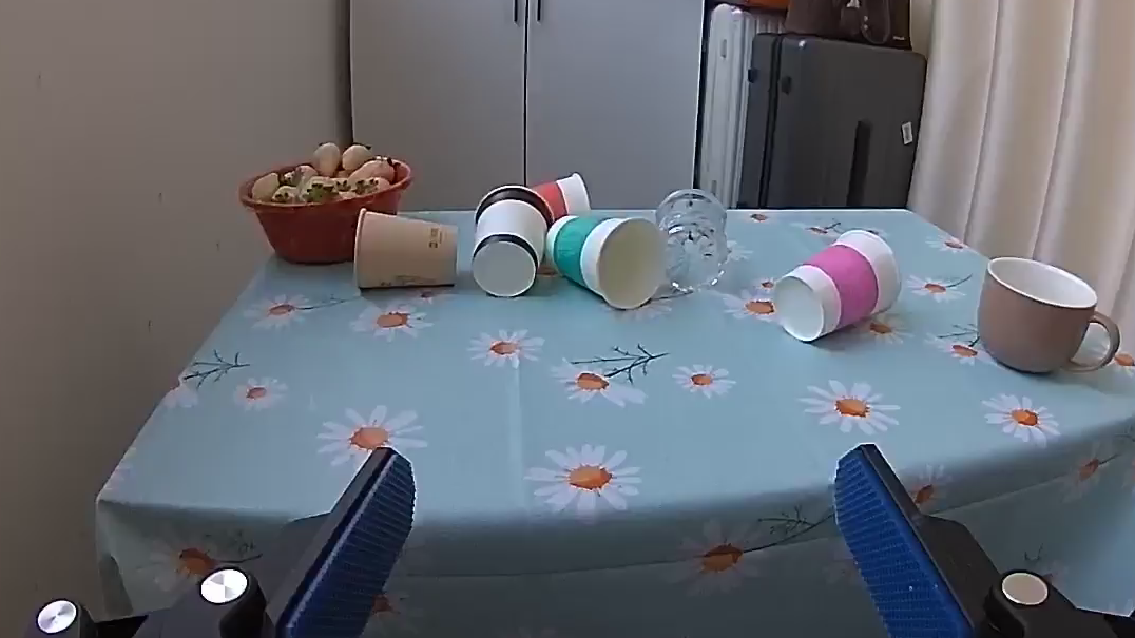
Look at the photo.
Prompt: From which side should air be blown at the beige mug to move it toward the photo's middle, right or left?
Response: Right

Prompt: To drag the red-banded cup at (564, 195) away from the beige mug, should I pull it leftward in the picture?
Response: Yes

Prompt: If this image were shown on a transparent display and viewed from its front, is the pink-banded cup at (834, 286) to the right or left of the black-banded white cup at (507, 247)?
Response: Right

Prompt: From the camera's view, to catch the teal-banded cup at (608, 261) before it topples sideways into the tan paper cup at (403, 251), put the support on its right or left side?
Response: Left

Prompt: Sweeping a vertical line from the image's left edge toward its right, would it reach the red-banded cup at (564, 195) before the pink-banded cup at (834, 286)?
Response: Yes

